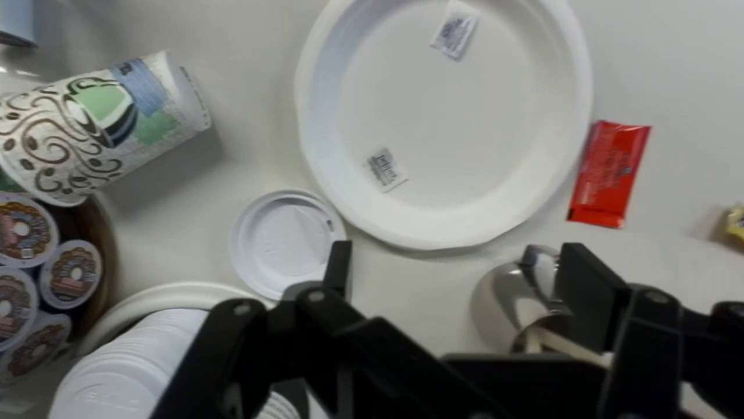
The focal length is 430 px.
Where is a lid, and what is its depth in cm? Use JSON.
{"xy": [288, 228], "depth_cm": 36.5}
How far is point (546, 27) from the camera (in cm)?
32.1
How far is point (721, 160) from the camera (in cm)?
35.6
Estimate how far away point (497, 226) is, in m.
0.351
